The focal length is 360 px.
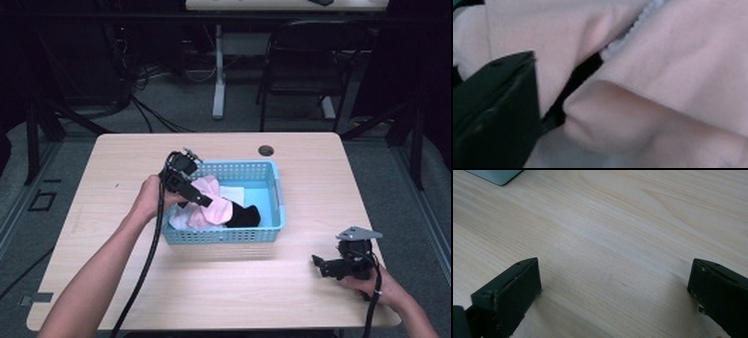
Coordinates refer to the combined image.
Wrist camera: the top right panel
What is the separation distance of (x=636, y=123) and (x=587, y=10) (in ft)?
0.167

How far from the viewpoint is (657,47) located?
126mm

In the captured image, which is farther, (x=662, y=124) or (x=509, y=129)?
(x=662, y=124)

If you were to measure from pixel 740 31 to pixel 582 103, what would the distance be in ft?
0.218

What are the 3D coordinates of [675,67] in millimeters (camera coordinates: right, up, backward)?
(27, 6, -126)

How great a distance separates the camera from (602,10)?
15.2 centimetres

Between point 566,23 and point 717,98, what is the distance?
0.066 meters

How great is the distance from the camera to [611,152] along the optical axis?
0.148m

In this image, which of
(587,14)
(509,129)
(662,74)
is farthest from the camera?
(587,14)

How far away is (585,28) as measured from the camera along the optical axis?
147 millimetres

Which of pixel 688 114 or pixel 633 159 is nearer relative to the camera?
pixel 688 114

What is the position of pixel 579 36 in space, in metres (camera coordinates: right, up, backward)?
(-0.008, 0.019, -0.145)

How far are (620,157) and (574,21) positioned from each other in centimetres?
6.7

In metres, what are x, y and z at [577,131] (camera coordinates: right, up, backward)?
(-0.008, -0.018, -0.143)

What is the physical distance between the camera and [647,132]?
141 millimetres

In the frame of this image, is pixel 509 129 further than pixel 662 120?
No

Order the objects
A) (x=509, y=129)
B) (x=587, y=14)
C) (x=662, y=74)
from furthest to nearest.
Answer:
(x=587, y=14) > (x=662, y=74) > (x=509, y=129)

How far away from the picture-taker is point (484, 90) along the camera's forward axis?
3.11 inches

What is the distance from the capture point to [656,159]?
0.149 metres

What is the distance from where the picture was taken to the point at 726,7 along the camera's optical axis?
0.130 meters

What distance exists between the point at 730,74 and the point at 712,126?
23 mm

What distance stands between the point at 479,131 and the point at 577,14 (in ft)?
0.281

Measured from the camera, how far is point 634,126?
0.454 ft
